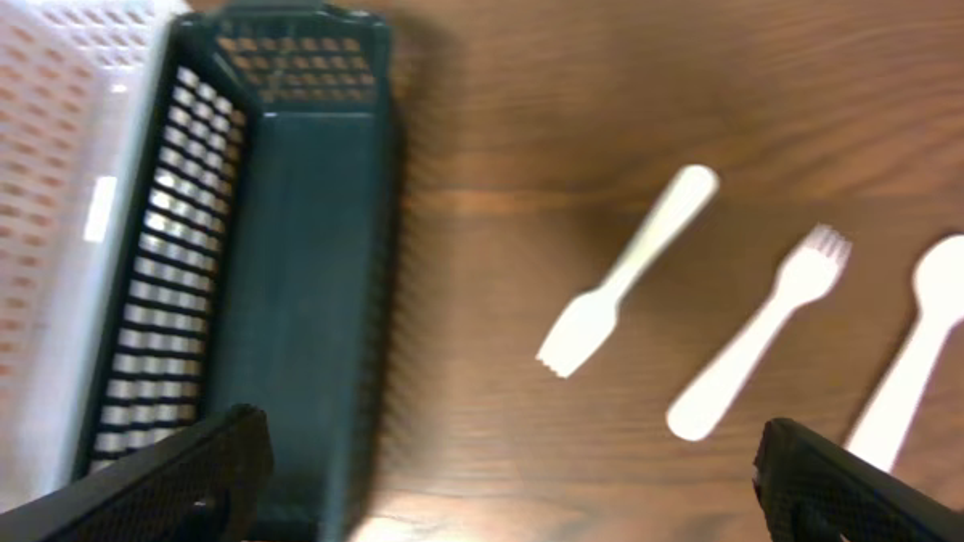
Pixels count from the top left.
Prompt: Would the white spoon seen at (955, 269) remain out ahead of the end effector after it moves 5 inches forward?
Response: Yes

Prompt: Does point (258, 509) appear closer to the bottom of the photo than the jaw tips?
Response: Yes

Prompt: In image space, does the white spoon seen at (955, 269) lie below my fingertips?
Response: No

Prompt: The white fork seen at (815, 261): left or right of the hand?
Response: right

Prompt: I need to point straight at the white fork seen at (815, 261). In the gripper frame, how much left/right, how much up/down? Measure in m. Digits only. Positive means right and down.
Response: +0.188, +0.062

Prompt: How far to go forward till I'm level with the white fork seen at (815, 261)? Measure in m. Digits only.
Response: 0.222

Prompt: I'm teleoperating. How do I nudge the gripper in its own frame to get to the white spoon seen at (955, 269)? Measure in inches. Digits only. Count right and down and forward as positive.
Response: +10.6, +2.5, +8.4

